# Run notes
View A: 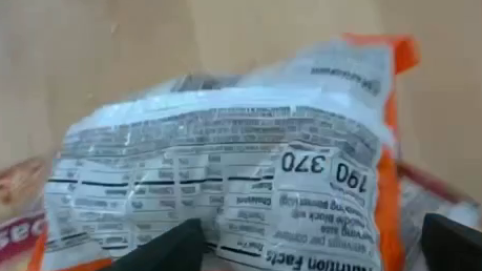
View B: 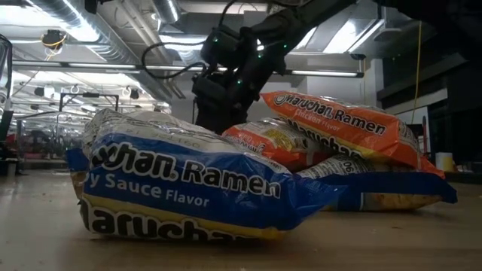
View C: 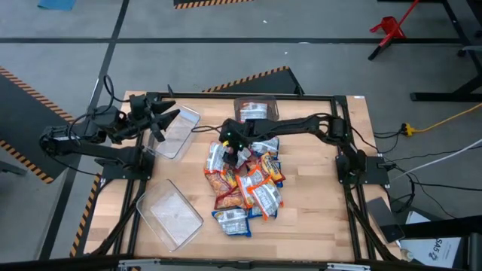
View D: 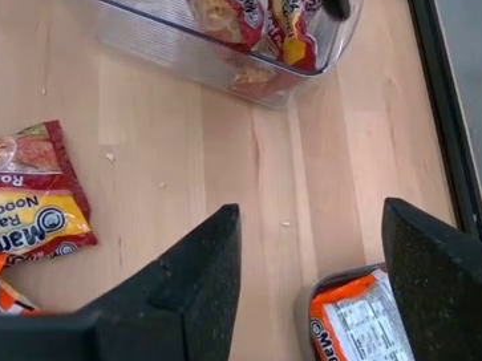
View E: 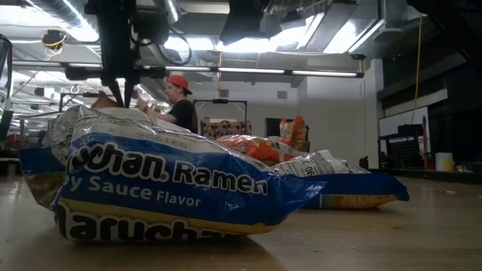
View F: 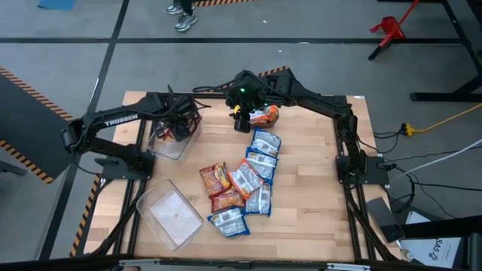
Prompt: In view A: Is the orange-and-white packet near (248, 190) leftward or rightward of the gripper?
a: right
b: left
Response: b

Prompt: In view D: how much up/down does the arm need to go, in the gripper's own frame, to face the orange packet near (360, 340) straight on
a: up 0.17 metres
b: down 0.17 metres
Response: b

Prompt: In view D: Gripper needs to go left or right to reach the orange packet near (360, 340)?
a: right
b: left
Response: a

